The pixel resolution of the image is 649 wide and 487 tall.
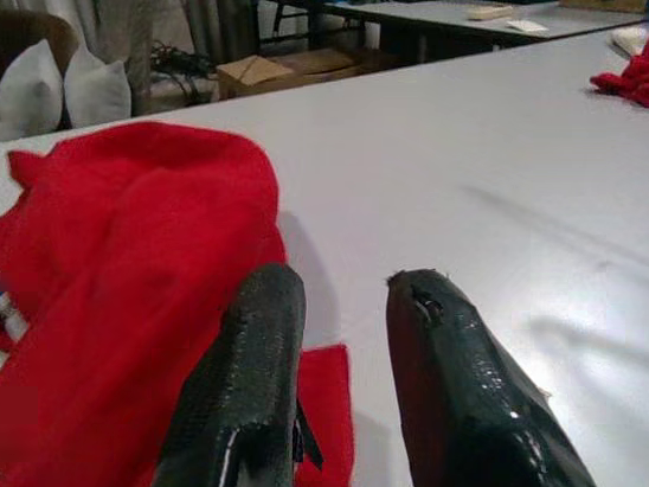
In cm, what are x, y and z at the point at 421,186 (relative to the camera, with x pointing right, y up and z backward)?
(7.4, 4.3, -37.0)

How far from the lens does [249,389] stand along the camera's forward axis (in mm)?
61

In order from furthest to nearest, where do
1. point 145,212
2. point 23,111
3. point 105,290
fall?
point 23,111, point 145,212, point 105,290

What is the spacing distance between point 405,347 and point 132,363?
0.323 feet

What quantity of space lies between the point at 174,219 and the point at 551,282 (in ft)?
0.650

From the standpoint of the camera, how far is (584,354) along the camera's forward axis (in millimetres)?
215

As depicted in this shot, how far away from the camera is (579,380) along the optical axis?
0.202 m

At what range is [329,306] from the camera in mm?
245

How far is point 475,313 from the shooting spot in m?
0.076

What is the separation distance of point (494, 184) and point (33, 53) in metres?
1.268

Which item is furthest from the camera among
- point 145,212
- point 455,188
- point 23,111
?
point 23,111

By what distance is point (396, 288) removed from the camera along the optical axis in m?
0.092

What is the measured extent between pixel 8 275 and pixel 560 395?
26.1cm

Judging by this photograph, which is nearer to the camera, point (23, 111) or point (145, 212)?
point (145, 212)

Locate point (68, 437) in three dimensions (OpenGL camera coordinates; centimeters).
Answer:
(-7.3, -5.5, -13.2)

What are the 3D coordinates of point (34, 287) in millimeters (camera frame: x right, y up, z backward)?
(-138, -21, -221)

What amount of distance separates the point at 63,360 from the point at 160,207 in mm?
79

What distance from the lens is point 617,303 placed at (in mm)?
244

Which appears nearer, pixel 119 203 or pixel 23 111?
pixel 119 203

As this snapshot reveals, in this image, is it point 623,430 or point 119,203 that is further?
point 119,203

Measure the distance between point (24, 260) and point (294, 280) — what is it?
0.658 feet

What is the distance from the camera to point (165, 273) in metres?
0.164

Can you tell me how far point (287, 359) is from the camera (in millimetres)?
67
